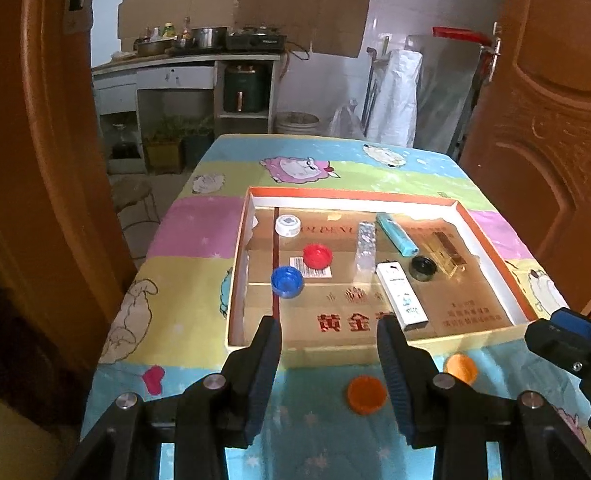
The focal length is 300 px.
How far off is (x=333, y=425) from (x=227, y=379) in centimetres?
15.3

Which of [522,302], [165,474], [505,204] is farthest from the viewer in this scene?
[505,204]

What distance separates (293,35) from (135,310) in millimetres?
2021

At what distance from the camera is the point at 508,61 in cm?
69.5

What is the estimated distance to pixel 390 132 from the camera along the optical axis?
4.566 feet

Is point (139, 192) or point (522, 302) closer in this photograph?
point (522, 302)

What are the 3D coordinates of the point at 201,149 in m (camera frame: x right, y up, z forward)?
(-0.584, 0.550, 1.740)

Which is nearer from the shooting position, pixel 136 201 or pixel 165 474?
pixel 165 474

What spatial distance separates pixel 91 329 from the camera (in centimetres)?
21.8

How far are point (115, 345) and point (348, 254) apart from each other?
0.256 meters

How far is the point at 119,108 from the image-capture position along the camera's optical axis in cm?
150.4

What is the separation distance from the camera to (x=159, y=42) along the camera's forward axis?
1.325 m

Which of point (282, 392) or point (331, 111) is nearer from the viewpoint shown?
point (282, 392)

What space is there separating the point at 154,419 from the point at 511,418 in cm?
9.8

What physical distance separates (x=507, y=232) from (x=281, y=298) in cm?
38.2

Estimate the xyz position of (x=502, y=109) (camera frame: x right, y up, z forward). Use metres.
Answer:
(0.677, 0.447, 0.772)

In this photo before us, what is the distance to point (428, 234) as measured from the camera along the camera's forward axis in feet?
1.220

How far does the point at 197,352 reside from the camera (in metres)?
0.231

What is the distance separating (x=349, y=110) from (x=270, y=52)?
550mm

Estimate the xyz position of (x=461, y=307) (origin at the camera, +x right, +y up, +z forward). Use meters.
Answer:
(0.172, -0.071, 0.279)

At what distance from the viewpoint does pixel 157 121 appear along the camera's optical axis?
172.6 cm

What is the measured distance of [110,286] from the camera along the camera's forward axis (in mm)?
246

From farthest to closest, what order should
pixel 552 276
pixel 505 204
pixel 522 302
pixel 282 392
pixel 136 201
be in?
pixel 136 201, pixel 505 204, pixel 552 276, pixel 522 302, pixel 282 392
